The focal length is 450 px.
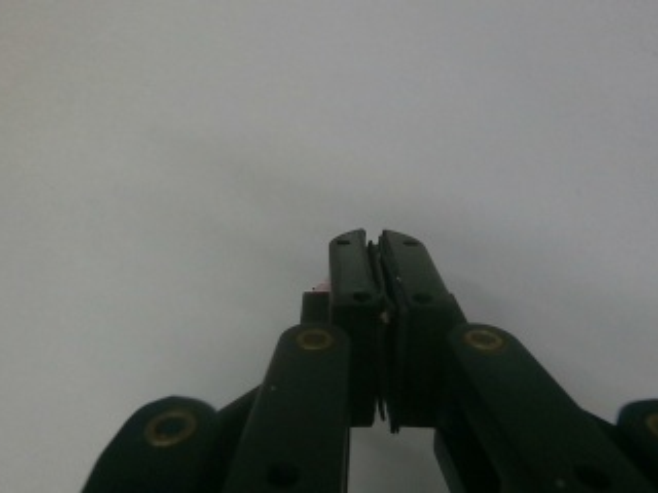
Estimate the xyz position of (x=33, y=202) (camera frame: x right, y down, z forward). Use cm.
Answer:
(-11.3, -1.7, 16.9)

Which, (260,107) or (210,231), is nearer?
(210,231)

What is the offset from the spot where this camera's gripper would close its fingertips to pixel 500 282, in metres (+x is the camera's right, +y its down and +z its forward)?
(0.050, 0.004, 0.041)

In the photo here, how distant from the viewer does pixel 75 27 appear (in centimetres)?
20.4

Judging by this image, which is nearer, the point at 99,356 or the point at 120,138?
the point at 99,356

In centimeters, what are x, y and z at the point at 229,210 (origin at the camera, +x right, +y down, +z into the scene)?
(-3.7, -1.3, 16.6)

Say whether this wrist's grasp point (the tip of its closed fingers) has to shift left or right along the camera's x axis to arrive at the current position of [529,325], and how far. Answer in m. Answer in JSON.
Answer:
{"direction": "right", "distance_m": 0.058}

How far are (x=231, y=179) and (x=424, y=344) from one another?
116 millimetres

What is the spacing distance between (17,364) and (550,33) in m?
0.25

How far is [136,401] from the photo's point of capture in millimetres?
140

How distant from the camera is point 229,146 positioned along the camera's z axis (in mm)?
177

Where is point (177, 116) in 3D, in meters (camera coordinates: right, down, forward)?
(-0.062, -0.054, 0.183)

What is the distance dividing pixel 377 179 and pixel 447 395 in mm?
109

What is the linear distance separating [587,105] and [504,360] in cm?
15.8

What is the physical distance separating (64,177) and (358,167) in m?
0.12

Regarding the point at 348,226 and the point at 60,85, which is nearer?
the point at 348,226

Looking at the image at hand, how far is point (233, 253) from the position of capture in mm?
160

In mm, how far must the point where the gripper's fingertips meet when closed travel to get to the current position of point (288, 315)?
46

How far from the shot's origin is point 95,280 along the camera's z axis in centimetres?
15.6

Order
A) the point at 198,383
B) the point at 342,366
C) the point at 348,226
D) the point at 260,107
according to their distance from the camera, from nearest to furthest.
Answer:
the point at 342,366 < the point at 198,383 < the point at 348,226 < the point at 260,107

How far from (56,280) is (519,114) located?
0.19 metres

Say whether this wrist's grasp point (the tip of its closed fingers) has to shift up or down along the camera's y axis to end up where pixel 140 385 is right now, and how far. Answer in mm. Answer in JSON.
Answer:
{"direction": "down", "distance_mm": 36}

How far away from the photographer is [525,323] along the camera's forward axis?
0.485 feet

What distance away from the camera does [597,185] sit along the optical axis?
167 mm

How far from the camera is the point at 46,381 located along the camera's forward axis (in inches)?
5.64

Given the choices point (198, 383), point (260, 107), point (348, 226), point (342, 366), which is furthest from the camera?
point (260, 107)

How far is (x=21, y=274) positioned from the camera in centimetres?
15.8
